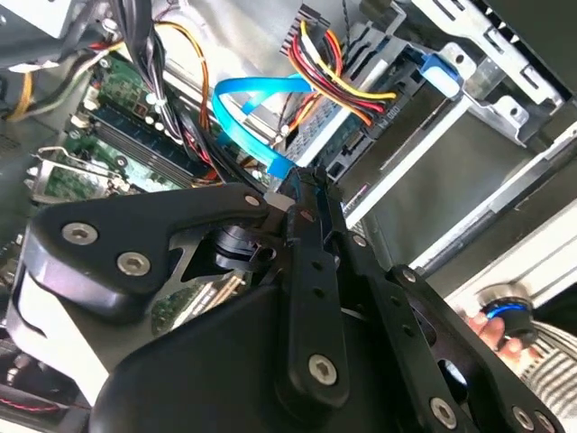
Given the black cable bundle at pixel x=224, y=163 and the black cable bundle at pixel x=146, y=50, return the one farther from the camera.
The black cable bundle at pixel x=224, y=163, by depth.
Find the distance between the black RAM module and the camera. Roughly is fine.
About 29 cm from the camera.
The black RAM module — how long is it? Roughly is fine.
Estimated 10 cm.
